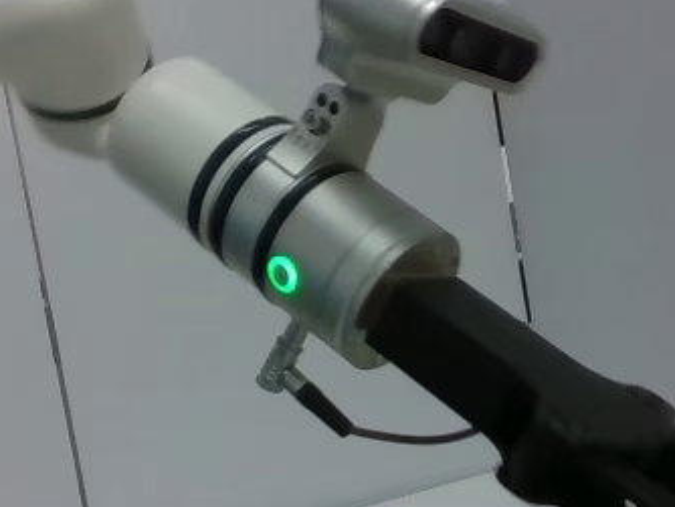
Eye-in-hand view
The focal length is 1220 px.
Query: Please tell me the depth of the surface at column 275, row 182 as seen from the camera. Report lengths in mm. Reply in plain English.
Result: From the lens, the surface at column 275, row 182 is about 485 mm away.
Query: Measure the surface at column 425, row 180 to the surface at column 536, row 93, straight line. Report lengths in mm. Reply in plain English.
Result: The direct distance between the surface at column 425, row 180 and the surface at column 536, row 93 works out to 119 mm.
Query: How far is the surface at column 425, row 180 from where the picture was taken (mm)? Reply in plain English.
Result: Looking through the camera, the surface at column 425, row 180 is about 1038 mm away.
